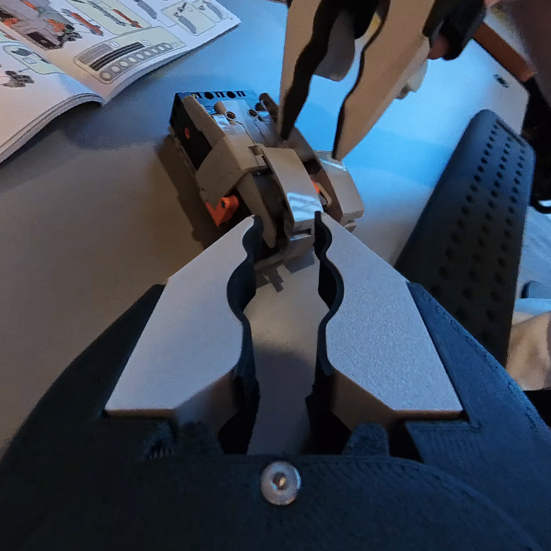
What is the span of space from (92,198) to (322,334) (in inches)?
6.20

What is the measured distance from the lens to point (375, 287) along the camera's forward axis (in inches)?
3.64

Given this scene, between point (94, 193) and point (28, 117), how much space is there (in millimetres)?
45

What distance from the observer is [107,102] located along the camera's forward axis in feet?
0.684

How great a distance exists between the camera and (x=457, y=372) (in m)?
0.071

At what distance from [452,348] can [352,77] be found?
0.368 m

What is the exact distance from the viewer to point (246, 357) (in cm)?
7.7

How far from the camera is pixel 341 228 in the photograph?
0.387ft

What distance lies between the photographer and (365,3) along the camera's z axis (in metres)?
0.172

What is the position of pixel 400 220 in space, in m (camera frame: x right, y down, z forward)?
(0.108, -0.048, 0.282)

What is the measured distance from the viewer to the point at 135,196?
0.627 feet

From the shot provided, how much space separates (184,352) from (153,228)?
0.128 meters

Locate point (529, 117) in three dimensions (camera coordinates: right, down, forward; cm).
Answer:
(81.3, -50.6, 100.0)

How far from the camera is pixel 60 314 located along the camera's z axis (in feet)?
0.509

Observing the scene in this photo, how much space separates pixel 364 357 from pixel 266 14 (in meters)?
0.387

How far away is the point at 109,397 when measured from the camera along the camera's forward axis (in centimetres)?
7.0

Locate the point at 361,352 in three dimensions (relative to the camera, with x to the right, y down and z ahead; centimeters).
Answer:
(1.9, 1.7, 7.6)
